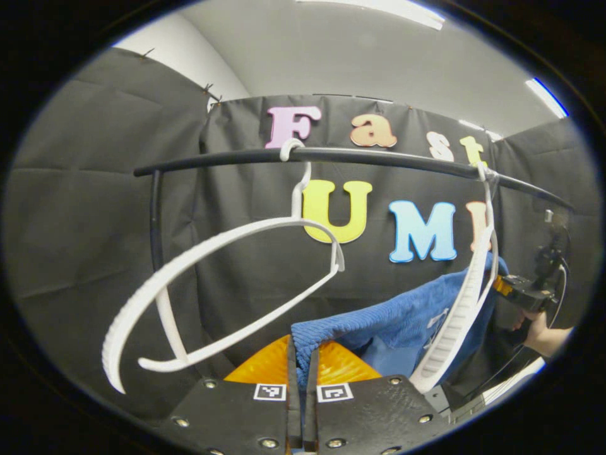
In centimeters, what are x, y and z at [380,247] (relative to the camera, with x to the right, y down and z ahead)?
(34.3, 10.0, 84.3)

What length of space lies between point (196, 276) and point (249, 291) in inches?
10.74

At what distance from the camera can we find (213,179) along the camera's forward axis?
85.5 centimetres

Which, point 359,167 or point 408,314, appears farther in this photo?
point 359,167

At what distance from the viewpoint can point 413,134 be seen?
939mm

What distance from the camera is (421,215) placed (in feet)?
2.81

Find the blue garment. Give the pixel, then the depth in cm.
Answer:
(395, 319), 14.9 cm

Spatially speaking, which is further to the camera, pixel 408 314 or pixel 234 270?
pixel 234 270

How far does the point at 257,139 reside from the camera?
0.93 metres

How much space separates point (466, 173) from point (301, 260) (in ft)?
2.35

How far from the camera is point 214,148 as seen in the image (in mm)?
899

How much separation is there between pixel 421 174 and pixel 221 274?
1127 millimetres

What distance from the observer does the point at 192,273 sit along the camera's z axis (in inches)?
31.15

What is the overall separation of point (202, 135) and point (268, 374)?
3.932 feet

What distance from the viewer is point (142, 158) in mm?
573

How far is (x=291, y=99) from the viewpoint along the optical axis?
0.96 m

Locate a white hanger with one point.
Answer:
(459, 316)

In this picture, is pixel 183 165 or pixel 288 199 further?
pixel 288 199

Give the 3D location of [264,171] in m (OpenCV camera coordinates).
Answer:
(-0.180, -0.296, 0.894)

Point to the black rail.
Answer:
[351, 157]
